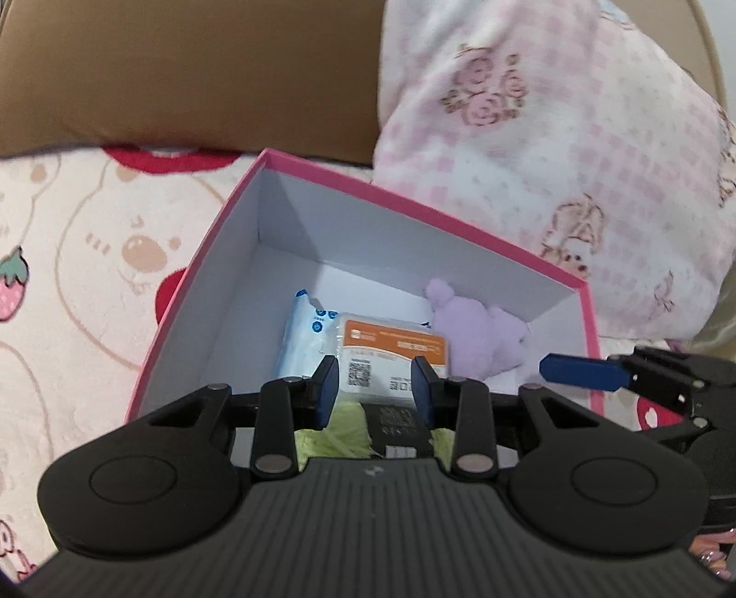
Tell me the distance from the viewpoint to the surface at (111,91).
roughly 23.6 cm
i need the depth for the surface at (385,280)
roughly 31.4 cm
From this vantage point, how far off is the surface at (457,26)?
roughly 21.5 cm
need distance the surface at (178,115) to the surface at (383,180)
roughly 22.0 cm
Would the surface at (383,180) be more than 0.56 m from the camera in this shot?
no
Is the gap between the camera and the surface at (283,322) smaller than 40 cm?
yes
